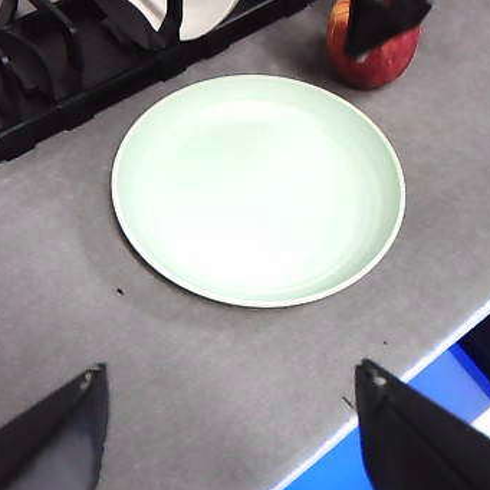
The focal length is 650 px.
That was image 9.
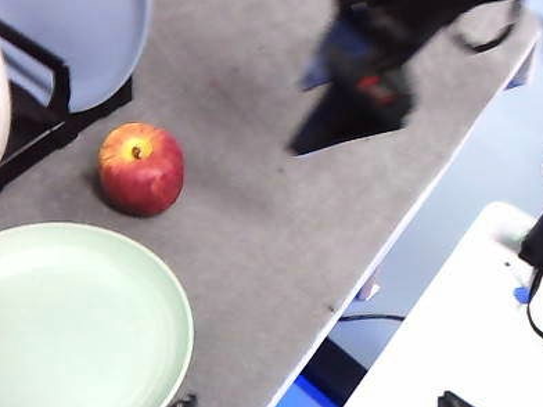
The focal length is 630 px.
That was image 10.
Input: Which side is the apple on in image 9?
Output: right
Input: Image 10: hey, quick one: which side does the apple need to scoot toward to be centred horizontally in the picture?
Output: right
